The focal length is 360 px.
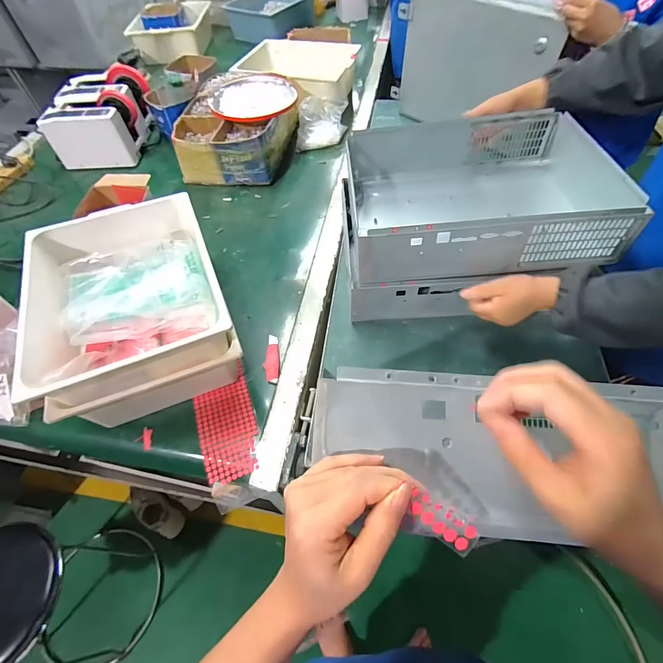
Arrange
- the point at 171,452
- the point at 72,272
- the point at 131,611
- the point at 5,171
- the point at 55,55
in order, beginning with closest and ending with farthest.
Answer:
the point at 171,452 < the point at 72,272 < the point at 5,171 < the point at 131,611 < the point at 55,55

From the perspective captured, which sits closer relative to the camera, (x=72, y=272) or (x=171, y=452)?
(x=171, y=452)

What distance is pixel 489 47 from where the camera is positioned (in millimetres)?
855

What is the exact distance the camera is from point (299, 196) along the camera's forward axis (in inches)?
36.00

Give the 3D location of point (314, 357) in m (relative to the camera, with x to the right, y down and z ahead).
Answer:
(-0.031, 0.048, 0.668)

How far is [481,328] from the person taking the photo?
68.7 centimetres

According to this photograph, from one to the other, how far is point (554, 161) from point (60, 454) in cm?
131.2

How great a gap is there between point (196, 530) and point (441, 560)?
2.505ft

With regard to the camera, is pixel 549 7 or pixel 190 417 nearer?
pixel 190 417

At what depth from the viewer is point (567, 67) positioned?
66.2 cm

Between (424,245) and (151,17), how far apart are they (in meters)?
1.43

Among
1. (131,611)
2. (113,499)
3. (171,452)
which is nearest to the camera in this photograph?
(171,452)

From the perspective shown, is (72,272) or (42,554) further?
(42,554)

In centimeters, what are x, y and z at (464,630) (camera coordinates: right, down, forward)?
(34.6, 77.6, 94.2)

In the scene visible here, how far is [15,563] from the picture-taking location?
0.76m

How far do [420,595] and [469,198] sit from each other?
3.452 feet

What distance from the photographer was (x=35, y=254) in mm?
597

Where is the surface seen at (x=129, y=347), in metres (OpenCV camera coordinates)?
(-0.330, 0.026, 0.590)

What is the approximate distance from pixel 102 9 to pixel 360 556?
1911 millimetres

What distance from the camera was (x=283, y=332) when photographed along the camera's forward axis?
699 millimetres

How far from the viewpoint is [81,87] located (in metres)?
1.00

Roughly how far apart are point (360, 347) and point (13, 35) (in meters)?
1.75

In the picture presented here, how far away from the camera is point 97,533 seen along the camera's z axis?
3.791 ft
